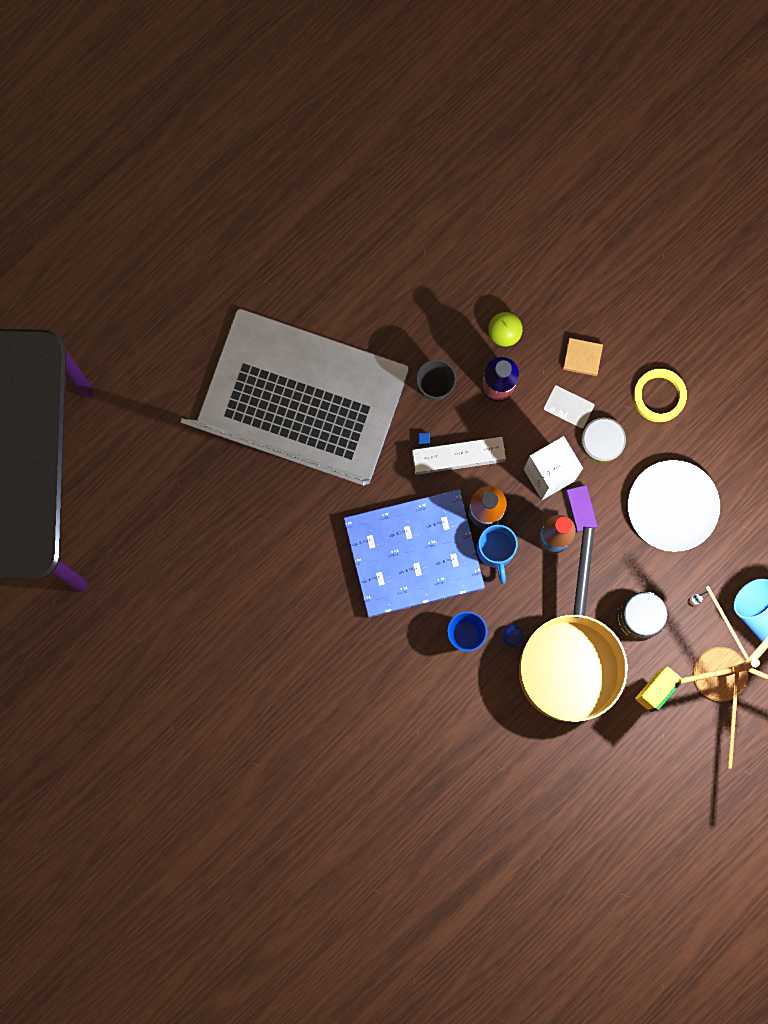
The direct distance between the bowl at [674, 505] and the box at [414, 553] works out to 1.7 ft.
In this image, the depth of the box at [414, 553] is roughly 14.4 ft.
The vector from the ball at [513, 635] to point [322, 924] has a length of 2.2 ft.
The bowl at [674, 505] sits 14.5 ft from the camera.
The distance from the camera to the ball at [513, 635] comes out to 14.3 ft.
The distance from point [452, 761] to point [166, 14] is 5.2 ft.
